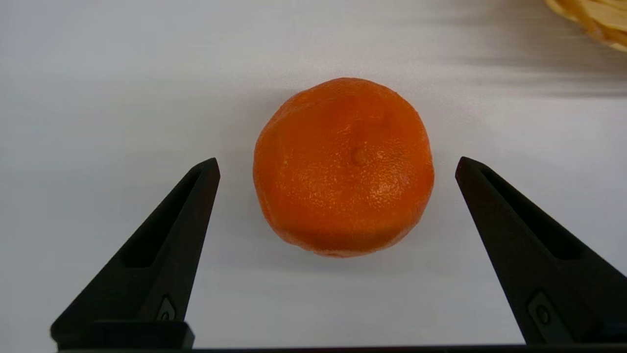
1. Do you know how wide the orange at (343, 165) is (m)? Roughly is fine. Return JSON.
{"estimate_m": 0.07}
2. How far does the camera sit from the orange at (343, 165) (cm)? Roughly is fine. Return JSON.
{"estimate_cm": 11}
